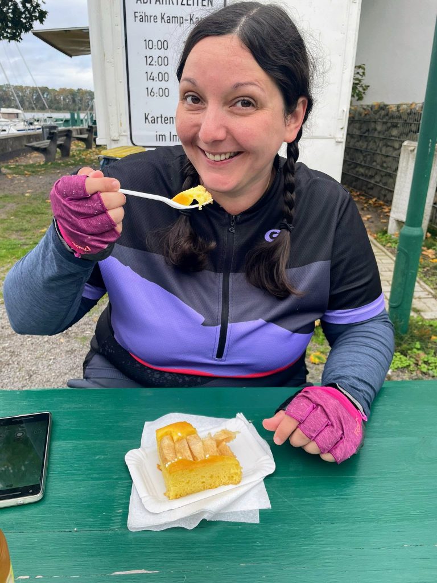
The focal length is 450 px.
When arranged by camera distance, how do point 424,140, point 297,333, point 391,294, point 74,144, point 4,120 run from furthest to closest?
1. point 4,120
2. point 74,144
3. point 391,294
4. point 424,140
5. point 297,333

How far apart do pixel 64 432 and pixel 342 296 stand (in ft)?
3.26

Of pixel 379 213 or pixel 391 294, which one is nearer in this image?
pixel 391 294

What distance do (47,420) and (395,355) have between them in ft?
9.87

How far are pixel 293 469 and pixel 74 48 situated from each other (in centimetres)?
1344

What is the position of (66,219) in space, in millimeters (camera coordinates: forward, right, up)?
(1171, -392, 185)

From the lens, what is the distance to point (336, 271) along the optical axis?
62.5 inches

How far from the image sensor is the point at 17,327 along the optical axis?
147 cm

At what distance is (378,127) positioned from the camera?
860cm

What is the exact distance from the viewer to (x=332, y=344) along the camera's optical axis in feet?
5.56

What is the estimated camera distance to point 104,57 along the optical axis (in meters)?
4.10

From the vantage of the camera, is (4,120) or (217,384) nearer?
(217,384)

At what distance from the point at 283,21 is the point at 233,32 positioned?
7.7 inches

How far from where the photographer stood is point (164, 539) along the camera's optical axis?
94cm

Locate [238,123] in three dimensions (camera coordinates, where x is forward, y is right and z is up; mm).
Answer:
(1318, 57, 487)

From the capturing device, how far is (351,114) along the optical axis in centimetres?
995

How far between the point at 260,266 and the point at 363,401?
53 cm

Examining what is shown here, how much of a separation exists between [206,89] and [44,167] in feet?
43.1

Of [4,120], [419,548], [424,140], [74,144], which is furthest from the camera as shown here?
[4,120]

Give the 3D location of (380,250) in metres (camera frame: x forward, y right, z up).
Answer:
(6.11, 2.18, 0.55)

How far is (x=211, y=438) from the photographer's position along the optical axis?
1.17 meters

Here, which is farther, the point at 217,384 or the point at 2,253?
the point at 2,253

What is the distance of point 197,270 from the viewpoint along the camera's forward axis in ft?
5.03
